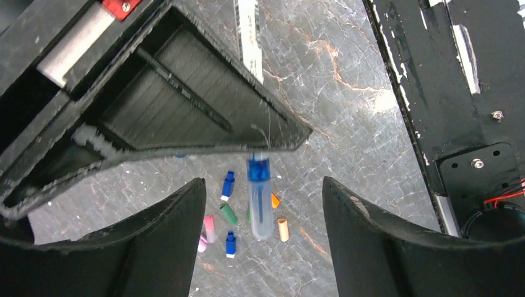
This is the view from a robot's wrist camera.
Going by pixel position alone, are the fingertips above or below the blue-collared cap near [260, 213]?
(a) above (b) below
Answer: (a) above
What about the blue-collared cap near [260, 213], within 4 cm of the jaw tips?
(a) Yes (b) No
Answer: (a) Yes
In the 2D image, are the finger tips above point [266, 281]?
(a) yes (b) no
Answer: (a) yes
